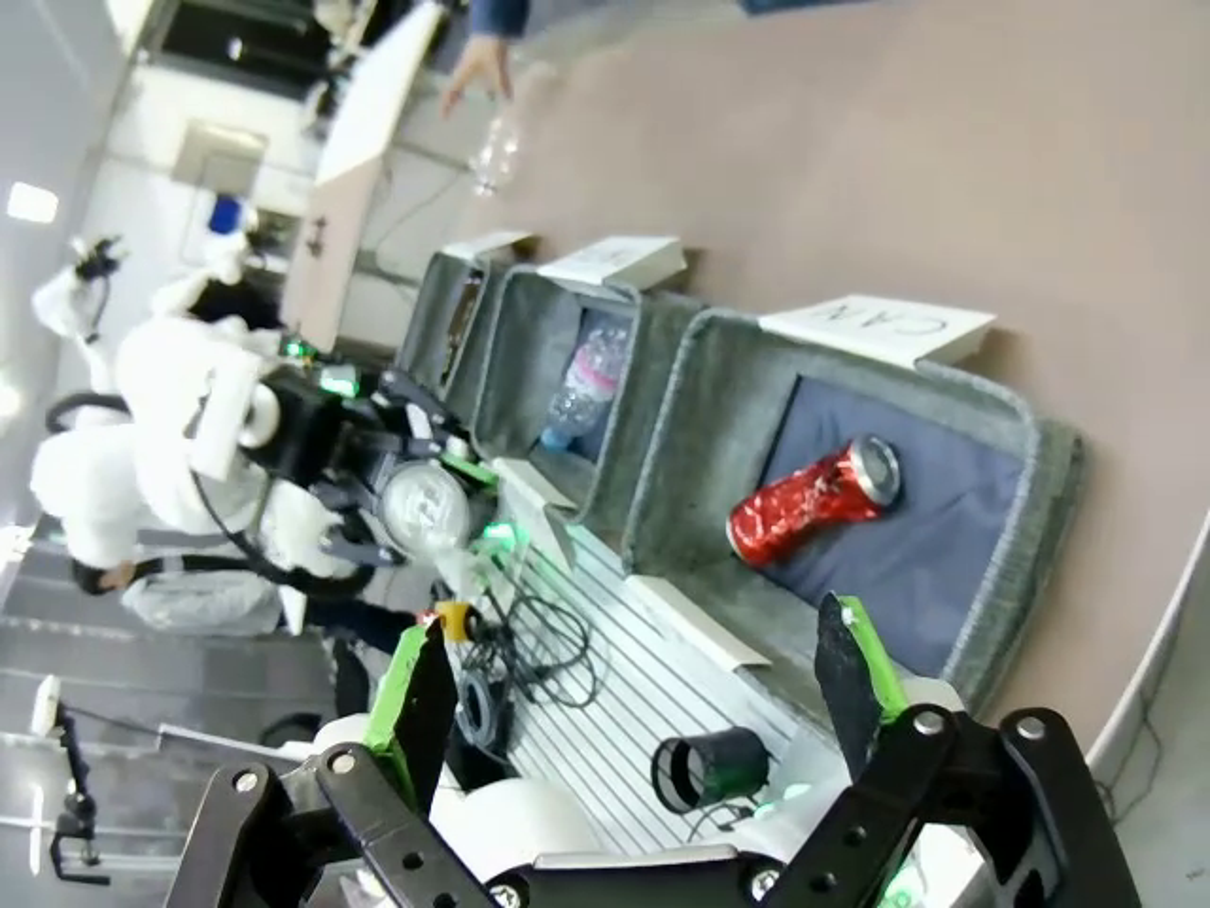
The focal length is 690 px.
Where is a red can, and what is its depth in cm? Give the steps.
Position in the image: (813, 500)
Edge pixels: (798, 470), (826, 526)
Size in pixels = √((826 - 798)² + (526 - 470)²) = 63 px
Actual size ≈ 4.5 cm
Depth = focal length × actual size / size in pixels = 690 × 4.5 / 63 = 49.3 cm
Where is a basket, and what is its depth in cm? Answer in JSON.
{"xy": [993, 589], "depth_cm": 30.5}
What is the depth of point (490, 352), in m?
0.802
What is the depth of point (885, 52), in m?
0.489
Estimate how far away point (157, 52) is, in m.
3.785
